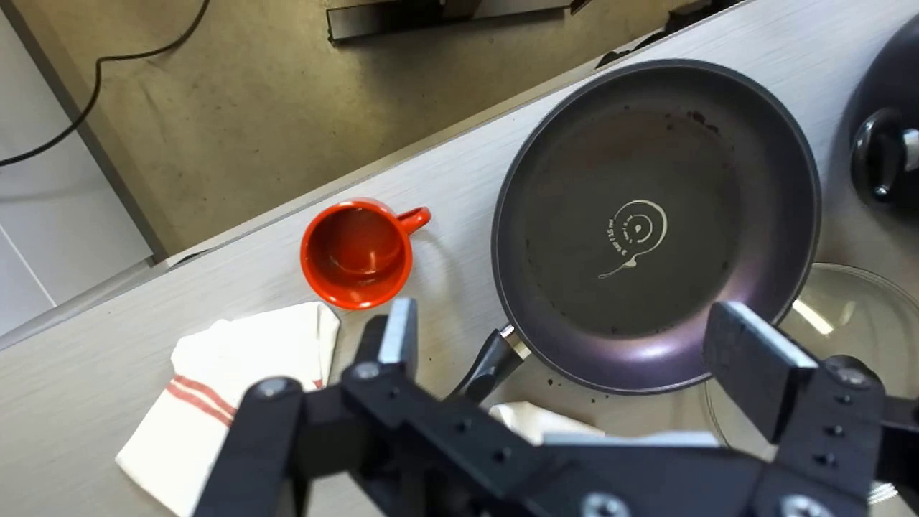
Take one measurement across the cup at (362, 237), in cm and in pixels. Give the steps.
Physical span: about 9.9 cm
Edges: (337, 306), (376, 200)
Span in the image = sqrt((376 - 337)^2 + (306 - 200)^2) = 113 px
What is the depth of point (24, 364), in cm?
52.9
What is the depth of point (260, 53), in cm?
138.3
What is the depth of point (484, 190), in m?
0.523
